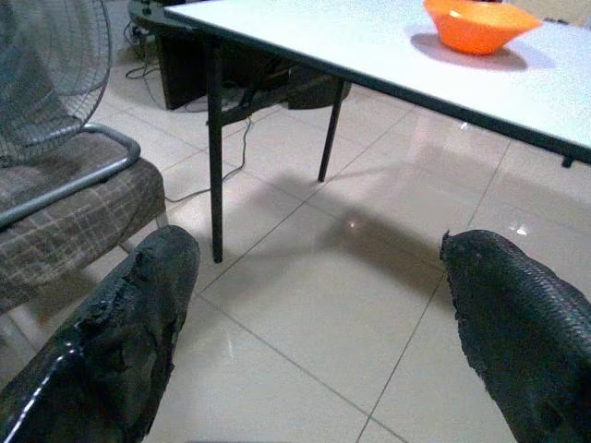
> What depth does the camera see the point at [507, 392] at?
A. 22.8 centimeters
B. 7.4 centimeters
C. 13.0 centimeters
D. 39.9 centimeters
B.
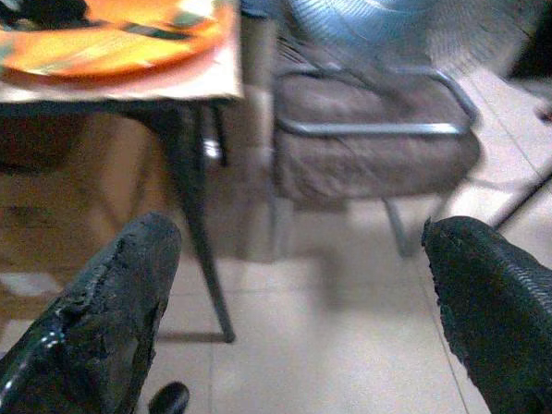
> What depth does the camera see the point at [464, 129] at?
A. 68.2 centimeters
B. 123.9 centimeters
A.
